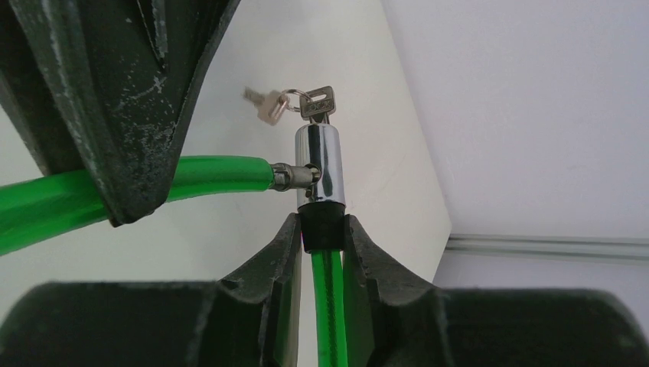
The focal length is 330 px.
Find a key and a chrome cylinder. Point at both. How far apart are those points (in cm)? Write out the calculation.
Key: pixel (316, 110), depth ~ 16.8 cm
Chrome cylinder: pixel (316, 135), depth ~ 15.5 cm
Offset across the image ~ 1.5 cm
Depth offset = 16.8 - 15.5 = 1.3 cm
Total distance = sqrt(offset across the image**2 + depth offset**2) = sqrt(1.5**2 + 1.3**2) = 2.0 cm
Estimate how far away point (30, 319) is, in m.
0.032
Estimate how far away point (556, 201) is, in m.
0.550
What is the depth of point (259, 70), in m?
0.302
